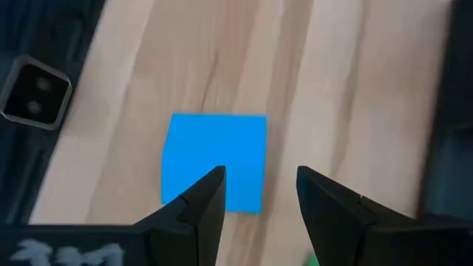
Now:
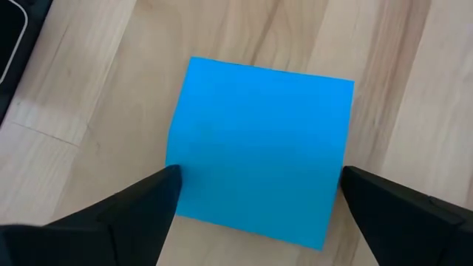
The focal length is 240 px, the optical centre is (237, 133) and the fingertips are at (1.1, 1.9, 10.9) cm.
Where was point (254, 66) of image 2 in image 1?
[208, 115]
